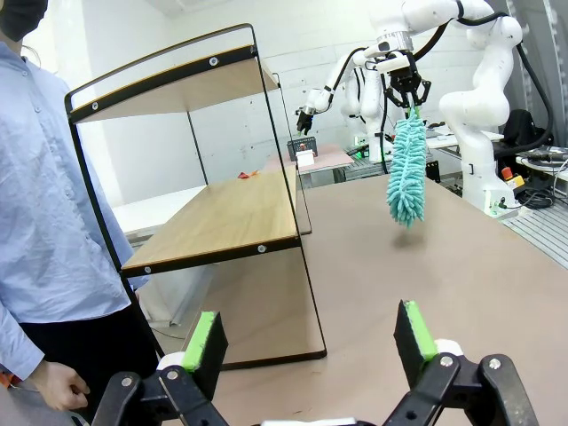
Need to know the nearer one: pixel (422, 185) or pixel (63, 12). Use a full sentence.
Looking at pixel (422, 185) and pixel (63, 12), the camera sits closer to pixel (422, 185).

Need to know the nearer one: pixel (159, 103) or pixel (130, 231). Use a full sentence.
Looking at pixel (159, 103) and pixel (130, 231), the camera sits closer to pixel (159, 103).

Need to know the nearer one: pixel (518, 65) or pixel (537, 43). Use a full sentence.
Looking at pixel (518, 65) and pixel (537, 43), the camera sits closer to pixel (537, 43).

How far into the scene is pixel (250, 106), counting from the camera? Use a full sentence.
The distance between the camera and pixel (250, 106) comes out to 336 centimetres.

